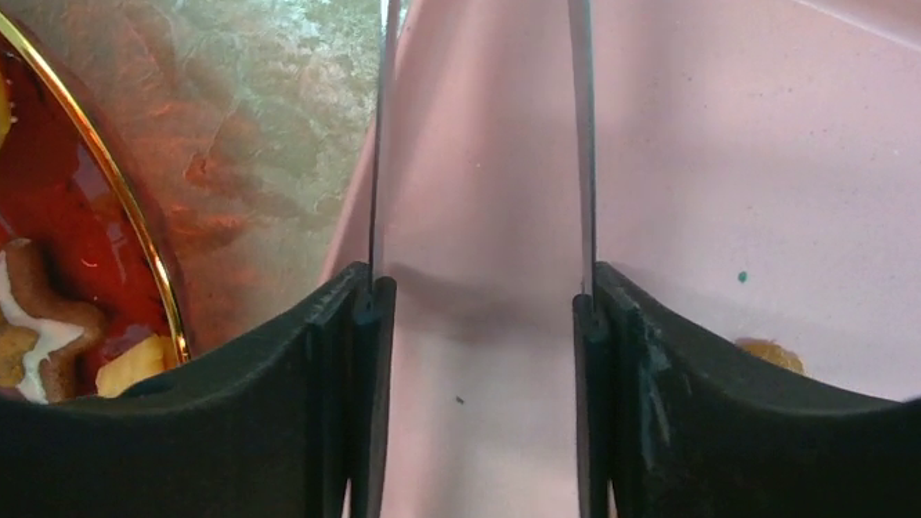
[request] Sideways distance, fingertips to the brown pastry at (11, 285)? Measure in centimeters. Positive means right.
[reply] -12.8
